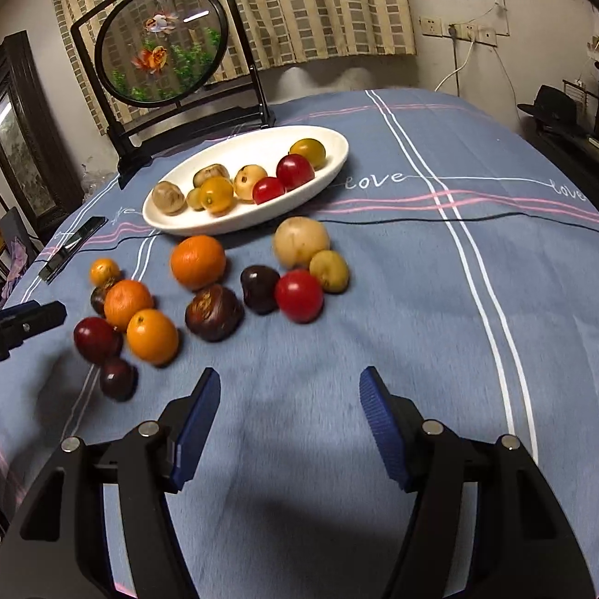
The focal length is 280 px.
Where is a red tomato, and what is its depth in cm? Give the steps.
Position in the image: (298, 294)
Opposite edges: (281, 277), (318, 314)
Apparent span = sqrt((318 - 281)^2 + (314 - 277)^2) = 52 px
Real span: about 3.3 cm
Distance from the camera = focal length * real span / apparent span = 280 * 3.3 / 52 = 17.8 cm
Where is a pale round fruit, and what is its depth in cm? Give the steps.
Position in the image: (329, 267)
Opposite edges: (317, 253), (345, 289)
Apparent span = sqrt((345 - 317)^2 + (289 - 253)^2) = 46 px
Real span: about 3.0 cm
Distance from the camera = focal length * real span / apparent span = 280 * 3.0 / 46 = 18.3 cm
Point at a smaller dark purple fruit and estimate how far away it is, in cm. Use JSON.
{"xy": [116, 373], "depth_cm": 16.6}
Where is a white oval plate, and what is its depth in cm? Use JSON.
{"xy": [262, 146], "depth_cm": 37.4}
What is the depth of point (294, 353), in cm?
16.9
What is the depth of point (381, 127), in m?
0.35
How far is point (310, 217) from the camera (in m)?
0.25
